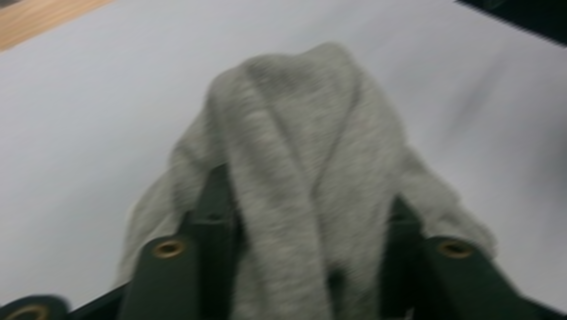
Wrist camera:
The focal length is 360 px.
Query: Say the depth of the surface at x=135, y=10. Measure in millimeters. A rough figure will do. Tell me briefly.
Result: Looks like 362 millimeters.
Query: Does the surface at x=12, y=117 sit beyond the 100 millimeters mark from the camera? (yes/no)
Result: yes
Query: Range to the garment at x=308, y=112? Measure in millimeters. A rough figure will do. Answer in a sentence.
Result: The garment at x=308, y=112 sits about 96 millimeters away.
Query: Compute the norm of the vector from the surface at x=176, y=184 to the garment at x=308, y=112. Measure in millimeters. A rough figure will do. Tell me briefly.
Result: About 48 millimeters, straight-line.
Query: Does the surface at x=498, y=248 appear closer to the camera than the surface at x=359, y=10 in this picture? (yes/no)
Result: yes
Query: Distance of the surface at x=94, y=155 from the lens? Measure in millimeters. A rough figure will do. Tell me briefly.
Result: Estimated at 256 millimeters.
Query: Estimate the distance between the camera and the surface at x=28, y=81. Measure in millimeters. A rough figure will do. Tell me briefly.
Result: 290 millimeters from the camera.
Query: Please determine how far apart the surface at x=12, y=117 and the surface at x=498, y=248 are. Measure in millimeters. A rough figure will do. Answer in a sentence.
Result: My estimate is 374 millimeters.
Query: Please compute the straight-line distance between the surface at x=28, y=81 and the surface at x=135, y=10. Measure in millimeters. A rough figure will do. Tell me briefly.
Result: About 130 millimeters.
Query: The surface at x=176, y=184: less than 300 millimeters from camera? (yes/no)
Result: yes
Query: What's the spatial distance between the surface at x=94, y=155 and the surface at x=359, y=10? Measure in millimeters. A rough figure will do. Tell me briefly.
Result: Roughly 313 millimeters in a straight line.
